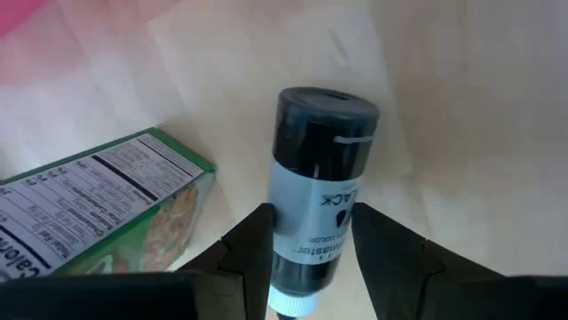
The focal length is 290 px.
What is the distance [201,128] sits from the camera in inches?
5.11

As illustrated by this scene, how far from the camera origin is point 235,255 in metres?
0.067

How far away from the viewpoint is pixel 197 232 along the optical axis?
6.15 inches

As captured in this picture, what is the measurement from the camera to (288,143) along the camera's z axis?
0.091 metres

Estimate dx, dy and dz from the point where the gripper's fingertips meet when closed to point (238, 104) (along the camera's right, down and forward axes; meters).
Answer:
(-0.030, -0.043, 0.010)

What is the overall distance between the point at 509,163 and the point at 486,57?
3.7 cm

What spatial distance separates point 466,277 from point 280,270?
62 millimetres

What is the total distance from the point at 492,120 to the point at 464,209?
0.113 feet

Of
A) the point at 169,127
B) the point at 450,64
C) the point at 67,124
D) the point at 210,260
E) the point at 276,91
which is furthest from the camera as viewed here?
the point at 67,124

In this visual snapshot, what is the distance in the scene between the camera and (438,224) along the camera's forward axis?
0.113 meters

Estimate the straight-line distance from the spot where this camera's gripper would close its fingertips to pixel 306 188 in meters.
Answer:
0.021

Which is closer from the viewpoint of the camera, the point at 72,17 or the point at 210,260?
the point at 210,260

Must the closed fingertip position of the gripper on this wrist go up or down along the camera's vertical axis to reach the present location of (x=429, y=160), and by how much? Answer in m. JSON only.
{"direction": "up", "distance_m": 0.020}

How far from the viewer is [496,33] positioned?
3.35 inches

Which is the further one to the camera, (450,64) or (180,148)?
(180,148)

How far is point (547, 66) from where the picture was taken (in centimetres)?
8.4

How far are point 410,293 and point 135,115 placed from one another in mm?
137

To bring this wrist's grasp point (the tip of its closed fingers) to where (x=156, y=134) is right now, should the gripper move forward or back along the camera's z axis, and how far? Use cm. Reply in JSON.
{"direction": "forward", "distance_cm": 2.7}

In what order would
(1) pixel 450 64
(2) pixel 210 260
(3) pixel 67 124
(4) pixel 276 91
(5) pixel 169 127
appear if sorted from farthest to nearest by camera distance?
(3) pixel 67 124
(5) pixel 169 127
(4) pixel 276 91
(1) pixel 450 64
(2) pixel 210 260

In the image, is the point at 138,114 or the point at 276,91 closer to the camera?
the point at 276,91

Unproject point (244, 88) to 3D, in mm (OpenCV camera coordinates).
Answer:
(-17, -30, 116)

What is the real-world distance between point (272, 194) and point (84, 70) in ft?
0.377

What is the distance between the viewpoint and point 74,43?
0.134 m

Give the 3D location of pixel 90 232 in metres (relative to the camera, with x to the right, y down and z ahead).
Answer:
(-0.063, 0.022, 0.092)

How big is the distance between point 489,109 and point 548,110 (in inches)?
0.63

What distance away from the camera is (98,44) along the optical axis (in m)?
0.130

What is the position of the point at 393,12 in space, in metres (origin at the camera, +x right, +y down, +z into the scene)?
(0.034, -0.048, 0.091)
